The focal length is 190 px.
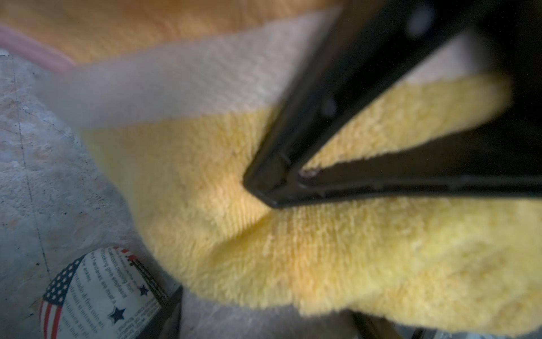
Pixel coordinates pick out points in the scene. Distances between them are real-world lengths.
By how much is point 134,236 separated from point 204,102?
0.511 feet

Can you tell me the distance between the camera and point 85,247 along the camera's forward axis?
15.0 centimetres

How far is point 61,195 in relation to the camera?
0.155m

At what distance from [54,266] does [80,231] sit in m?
0.028

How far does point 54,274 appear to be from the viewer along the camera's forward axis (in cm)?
14.4

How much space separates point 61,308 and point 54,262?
53 millimetres

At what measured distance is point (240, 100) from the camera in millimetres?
49

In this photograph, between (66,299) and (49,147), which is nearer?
(66,299)

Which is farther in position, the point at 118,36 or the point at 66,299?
the point at 66,299

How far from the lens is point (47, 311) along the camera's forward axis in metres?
0.115

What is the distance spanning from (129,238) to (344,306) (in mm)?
169

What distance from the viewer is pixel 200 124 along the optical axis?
5.1cm

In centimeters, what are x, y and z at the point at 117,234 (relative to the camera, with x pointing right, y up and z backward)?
(-12.2, -4.7, -15.5)

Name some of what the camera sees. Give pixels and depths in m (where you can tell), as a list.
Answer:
- cloth [337,258]
- newsprint eyeglass case [99,296]: 0.116 m

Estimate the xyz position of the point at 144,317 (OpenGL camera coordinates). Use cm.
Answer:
(-7.7, -8.4, -11.8)

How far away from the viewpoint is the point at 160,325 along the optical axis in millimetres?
73

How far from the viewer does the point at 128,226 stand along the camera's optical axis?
15.7 centimetres

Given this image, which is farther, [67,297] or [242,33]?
[67,297]
